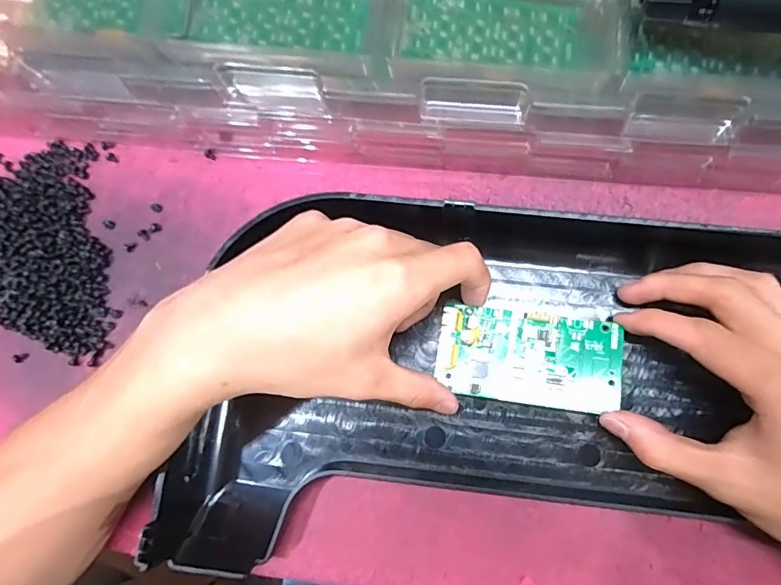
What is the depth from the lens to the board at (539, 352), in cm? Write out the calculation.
Opposite edges: (437, 341), (622, 370)
Actual span across the view ≈ 9.8 cm
Apparent span = √((622 − 437)² + (370 − 341)²) = 187 px
Focal length ≈ 490 px
Depth = focal length × actual span / apparent span = 490 × 9.8 / 187 = 25.7 cm
